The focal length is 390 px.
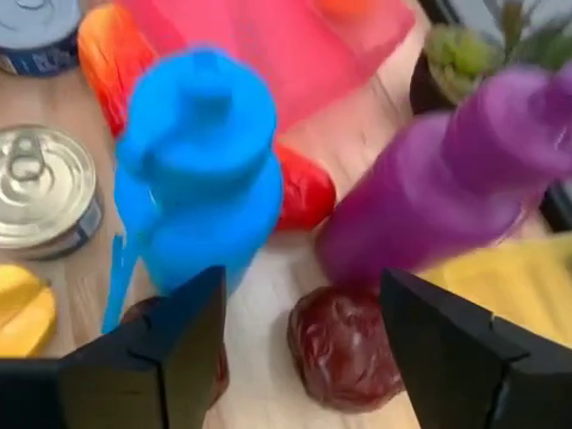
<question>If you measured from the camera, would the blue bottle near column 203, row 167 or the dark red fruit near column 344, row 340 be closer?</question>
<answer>The blue bottle</answer>
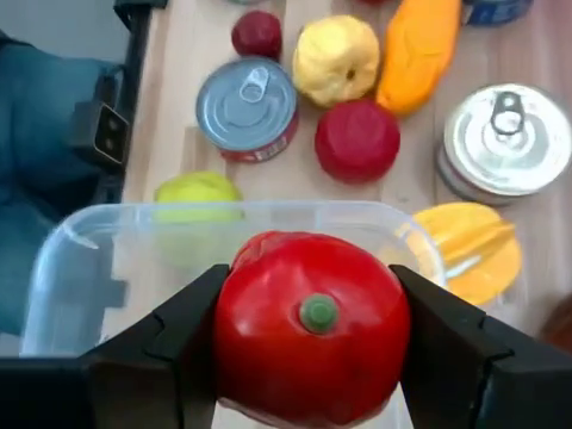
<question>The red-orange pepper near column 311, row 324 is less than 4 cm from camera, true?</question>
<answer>No</answer>
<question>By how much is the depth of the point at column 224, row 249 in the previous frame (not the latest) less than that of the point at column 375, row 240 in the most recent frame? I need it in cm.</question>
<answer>2.4 cm</answer>
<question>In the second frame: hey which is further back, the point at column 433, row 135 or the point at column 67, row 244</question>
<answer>The point at column 433, row 135</answer>
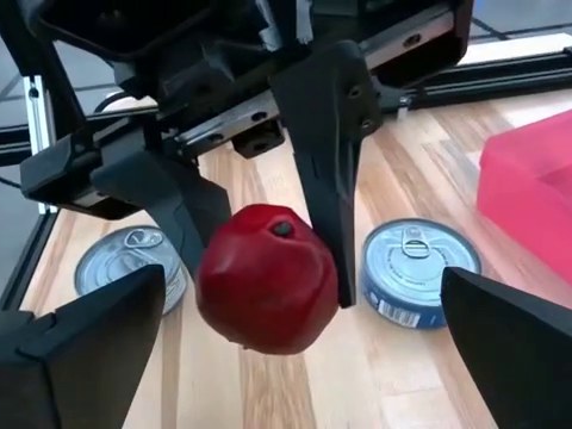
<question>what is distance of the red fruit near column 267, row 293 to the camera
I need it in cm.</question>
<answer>Approx. 10.1 cm</answer>
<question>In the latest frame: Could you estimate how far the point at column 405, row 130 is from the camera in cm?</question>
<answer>Approx. 48.0 cm</answer>
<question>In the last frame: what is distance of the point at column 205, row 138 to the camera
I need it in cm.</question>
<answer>Approx. 16.1 cm</answer>
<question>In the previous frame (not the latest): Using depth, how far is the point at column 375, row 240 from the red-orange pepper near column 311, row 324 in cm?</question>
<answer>Approx. 11.0 cm</answer>
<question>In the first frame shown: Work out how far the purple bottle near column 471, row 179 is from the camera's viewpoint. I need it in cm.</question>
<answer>Approx. 16.9 cm</answer>
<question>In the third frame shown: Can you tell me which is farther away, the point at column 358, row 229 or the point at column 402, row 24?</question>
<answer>The point at column 358, row 229</answer>
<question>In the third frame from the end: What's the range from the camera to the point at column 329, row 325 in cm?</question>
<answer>Approx. 22.4 cm</answer>
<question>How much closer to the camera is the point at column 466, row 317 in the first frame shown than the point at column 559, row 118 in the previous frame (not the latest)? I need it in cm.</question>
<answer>20.0 cm</answer>
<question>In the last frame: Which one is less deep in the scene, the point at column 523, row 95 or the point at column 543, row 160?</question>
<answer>The point at column 543, row 160</answer>
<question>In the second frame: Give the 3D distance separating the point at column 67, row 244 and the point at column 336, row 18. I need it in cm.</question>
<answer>Approx. 24.5 cm</answer>
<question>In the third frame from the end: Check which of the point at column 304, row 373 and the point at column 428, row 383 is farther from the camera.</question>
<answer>The point at column 304, row 373</answer>
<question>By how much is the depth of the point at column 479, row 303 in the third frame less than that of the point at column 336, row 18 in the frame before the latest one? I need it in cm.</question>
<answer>20.4 cm</answer>
